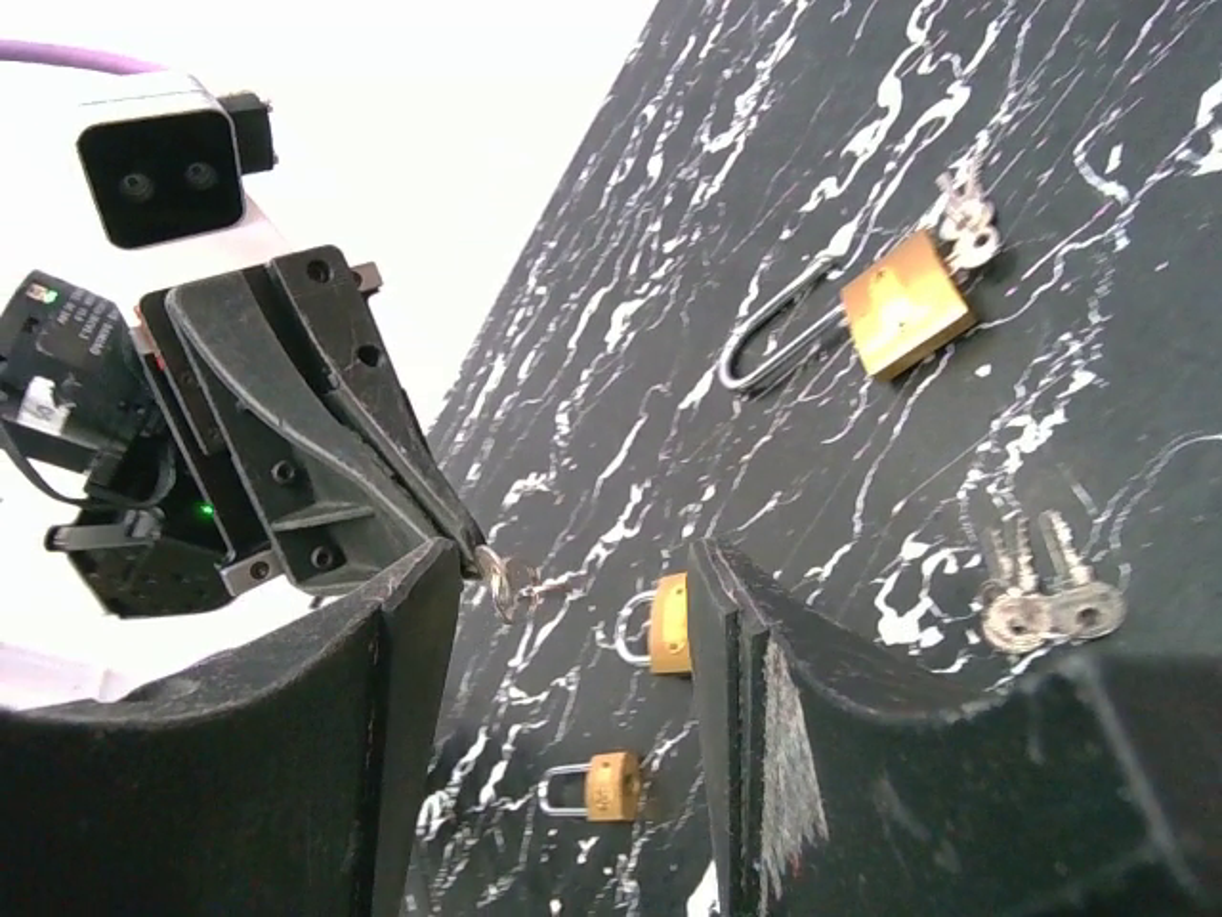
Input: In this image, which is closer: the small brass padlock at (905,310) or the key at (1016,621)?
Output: key
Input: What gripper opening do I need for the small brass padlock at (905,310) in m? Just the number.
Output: 0.04
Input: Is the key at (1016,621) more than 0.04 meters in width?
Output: no
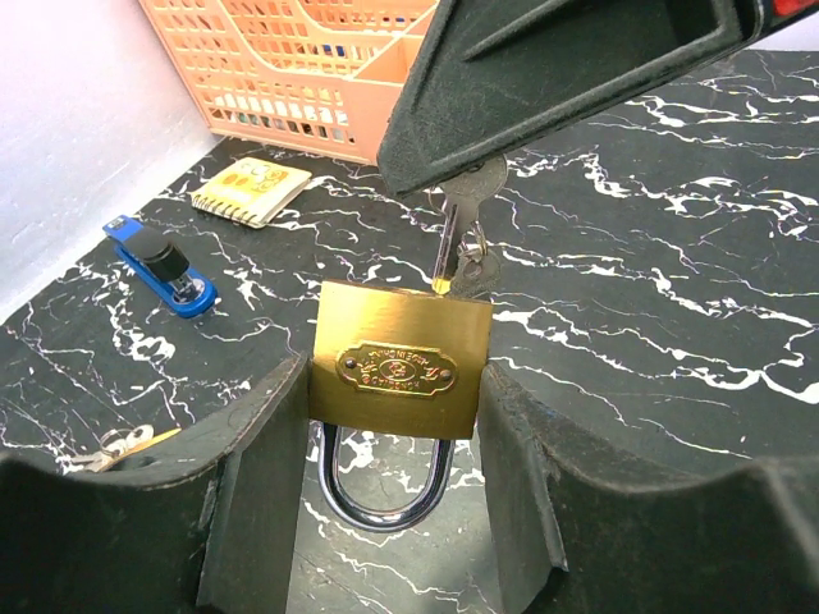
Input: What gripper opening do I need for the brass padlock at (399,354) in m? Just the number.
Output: 0.05
